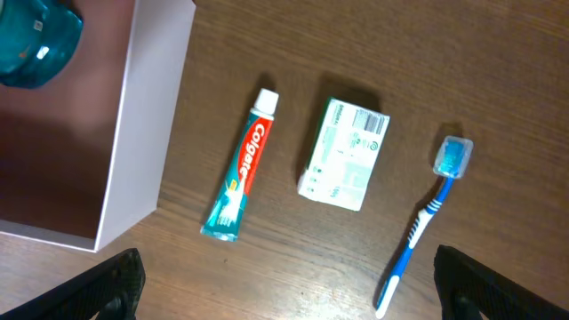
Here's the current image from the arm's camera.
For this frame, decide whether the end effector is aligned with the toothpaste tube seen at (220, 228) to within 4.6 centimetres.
No
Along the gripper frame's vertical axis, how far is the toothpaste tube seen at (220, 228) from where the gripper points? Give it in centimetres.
Down by 9.8 centimetres
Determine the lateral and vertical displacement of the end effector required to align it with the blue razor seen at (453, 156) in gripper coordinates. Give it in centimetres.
Right by 15.1 centimetres / down by 3.2 centimetres
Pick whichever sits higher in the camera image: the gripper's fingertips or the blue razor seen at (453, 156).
The blue razor seen at (453, 156)
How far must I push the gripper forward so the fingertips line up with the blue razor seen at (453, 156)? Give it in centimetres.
Approx. 16.2 centimetres
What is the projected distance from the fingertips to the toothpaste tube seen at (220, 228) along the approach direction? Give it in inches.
Approx. 5.7 inches
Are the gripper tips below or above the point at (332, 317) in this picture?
Above
